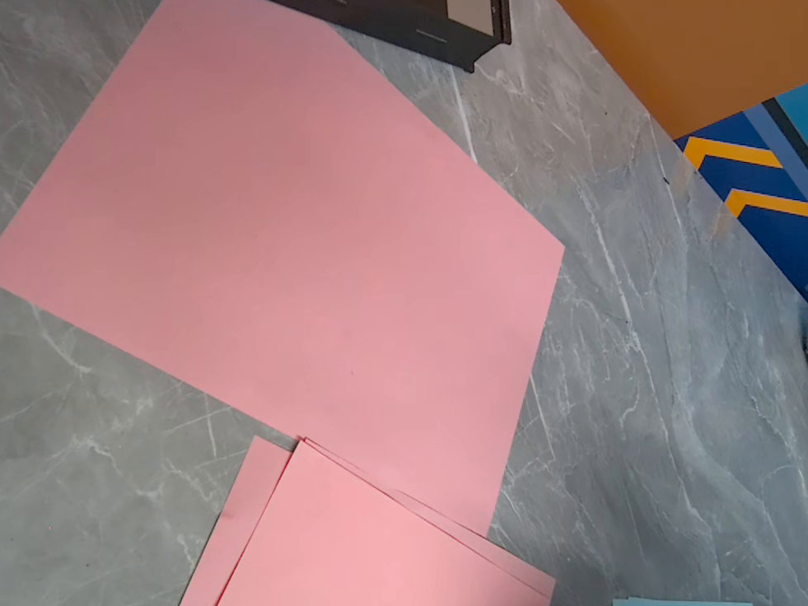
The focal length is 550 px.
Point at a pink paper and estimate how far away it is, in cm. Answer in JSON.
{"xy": [258, 226], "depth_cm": 28.8}
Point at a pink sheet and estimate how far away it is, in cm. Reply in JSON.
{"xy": [263, 459], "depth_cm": 27.5}
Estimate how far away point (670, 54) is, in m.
0.477
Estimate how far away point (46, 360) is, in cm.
23.0
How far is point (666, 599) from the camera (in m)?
0.444
